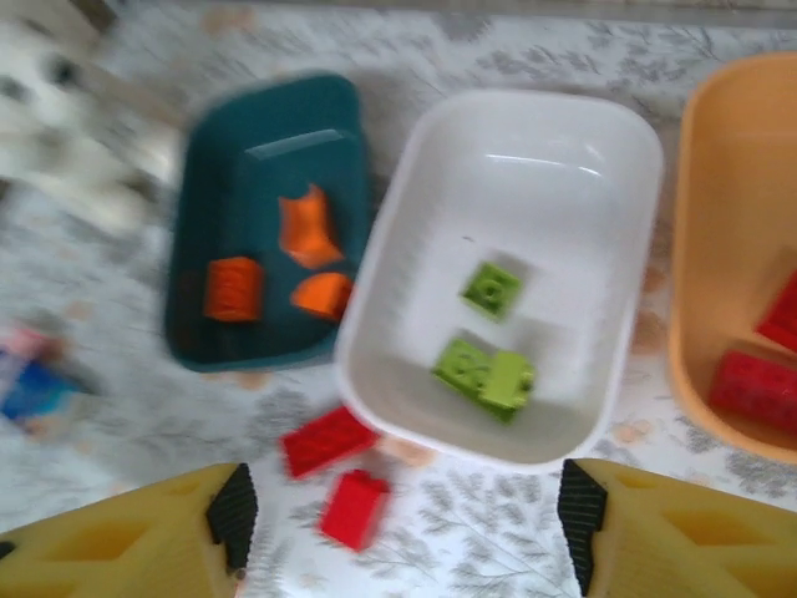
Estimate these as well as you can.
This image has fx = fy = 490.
direction to move the orange container at (x=717, y=187) to reach the teal container at (x=268, y=126), left or right: left
Moving the orange container at (x=717, y=187) over to the white container at (x=547, y=112) requires a horizontal shift in the frame to the left.
best vertical move in the frame to get closer to the teal container at (x=268, y=126): up
